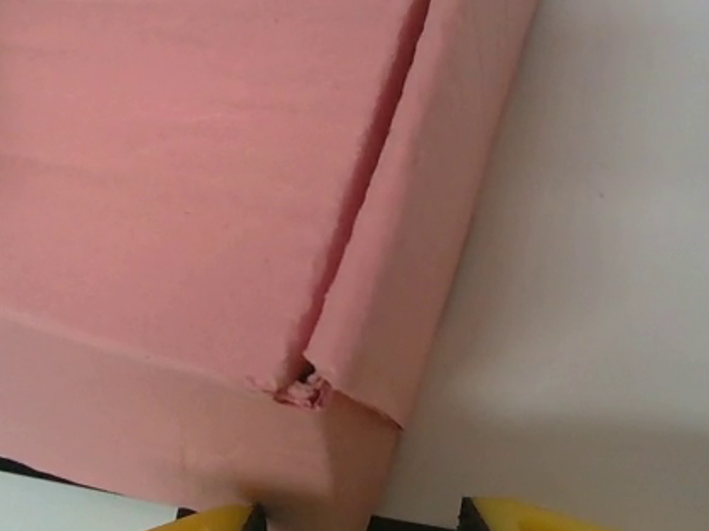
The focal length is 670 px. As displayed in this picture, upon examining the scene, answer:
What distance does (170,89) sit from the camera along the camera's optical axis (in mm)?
87

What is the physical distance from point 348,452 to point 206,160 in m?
0.04

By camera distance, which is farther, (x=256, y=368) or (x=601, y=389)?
(x=601, y=389)

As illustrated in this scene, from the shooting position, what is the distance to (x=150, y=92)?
3.45 inches

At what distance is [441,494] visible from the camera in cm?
9.8

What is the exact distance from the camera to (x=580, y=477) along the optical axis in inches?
3.67

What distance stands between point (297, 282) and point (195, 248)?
14mm

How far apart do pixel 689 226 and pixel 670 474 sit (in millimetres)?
37

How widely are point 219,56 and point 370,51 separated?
0.066 feet

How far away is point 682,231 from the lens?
3.99 inches

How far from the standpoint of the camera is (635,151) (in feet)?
0.35

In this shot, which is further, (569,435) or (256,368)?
(569,435)

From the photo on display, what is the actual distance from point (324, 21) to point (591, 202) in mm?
51

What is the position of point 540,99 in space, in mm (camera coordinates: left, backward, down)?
(-32, -116, -28)

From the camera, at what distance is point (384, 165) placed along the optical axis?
7.7 centimetres

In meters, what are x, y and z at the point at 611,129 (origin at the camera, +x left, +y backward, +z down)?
(-0.042, -0.110, -0.022)

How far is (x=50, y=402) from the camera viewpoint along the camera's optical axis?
0.309 ft

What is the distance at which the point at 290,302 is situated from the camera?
0.236ft

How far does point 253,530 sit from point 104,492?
1.69 inches

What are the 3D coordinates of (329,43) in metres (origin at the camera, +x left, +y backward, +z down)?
(0.003, -0.083, -0.027)
